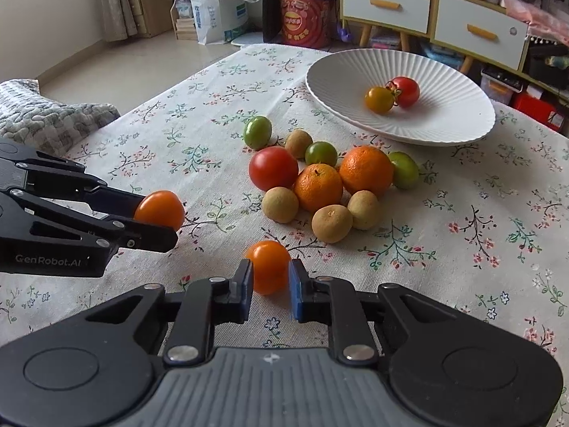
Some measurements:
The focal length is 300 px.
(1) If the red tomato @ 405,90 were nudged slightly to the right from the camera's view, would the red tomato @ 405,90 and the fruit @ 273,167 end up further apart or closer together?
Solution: Further apart
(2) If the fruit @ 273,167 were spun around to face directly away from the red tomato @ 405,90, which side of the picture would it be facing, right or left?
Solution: Left
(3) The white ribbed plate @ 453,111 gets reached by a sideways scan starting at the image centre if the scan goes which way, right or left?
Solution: Right
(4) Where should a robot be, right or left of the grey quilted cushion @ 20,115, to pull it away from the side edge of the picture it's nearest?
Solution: Right
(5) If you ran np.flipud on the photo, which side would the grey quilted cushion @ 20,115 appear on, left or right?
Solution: Left
